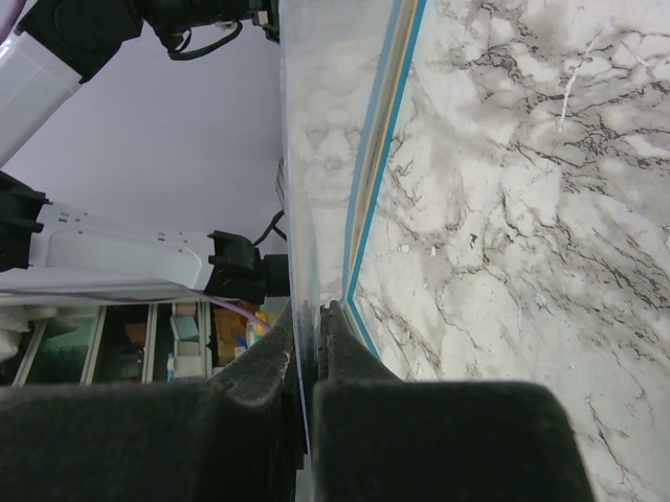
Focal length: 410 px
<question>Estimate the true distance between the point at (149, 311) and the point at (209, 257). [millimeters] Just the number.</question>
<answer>2521</answer>
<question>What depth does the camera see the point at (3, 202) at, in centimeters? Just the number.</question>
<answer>42.6</answer>
